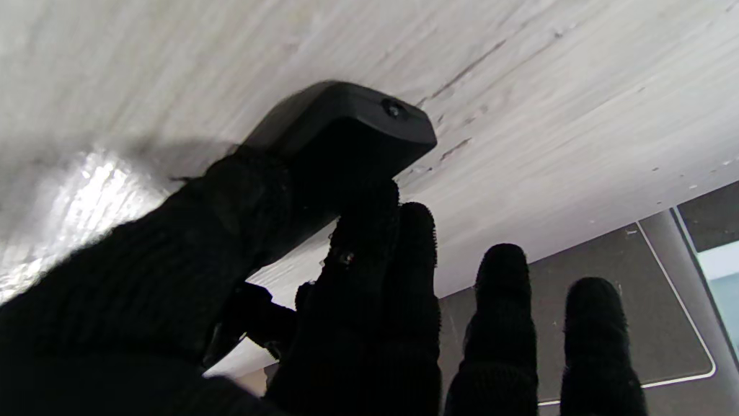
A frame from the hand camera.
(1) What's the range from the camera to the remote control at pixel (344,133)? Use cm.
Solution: Around 9.4cm.
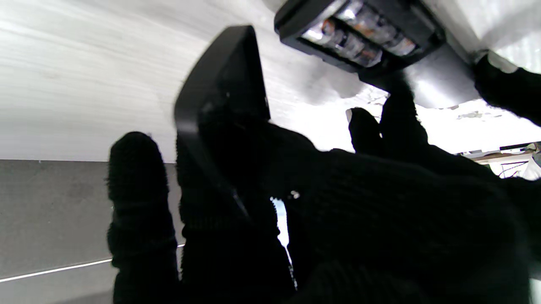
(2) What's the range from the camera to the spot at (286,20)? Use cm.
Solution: Around 7.7cm.
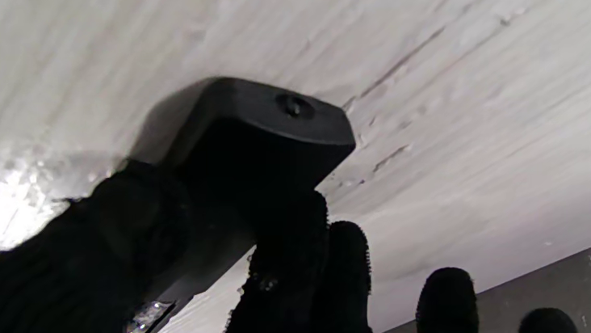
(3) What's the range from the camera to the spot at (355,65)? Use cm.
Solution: Around 9.8cm.
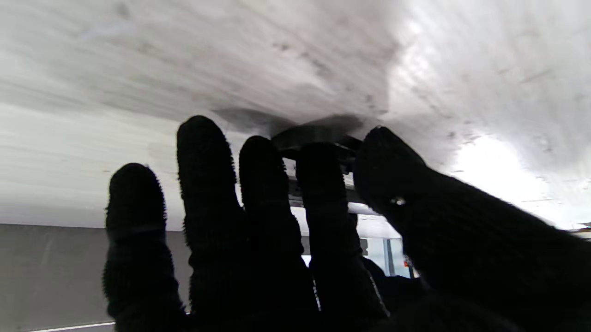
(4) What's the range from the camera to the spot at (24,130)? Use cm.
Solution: Around 9.7cm.
